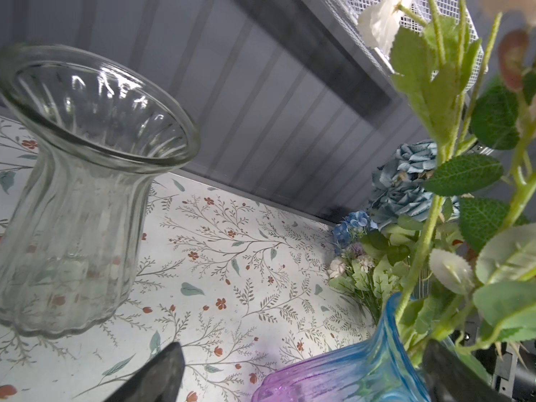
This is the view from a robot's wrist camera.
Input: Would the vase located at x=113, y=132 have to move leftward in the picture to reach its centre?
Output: no
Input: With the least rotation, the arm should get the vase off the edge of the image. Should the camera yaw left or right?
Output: right
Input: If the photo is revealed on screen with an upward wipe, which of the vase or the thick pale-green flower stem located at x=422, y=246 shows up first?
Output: the thick pale-green flower stem
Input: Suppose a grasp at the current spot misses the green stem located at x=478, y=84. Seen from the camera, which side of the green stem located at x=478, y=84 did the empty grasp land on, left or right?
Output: left
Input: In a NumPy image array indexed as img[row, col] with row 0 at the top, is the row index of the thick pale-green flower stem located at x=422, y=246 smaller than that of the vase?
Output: no
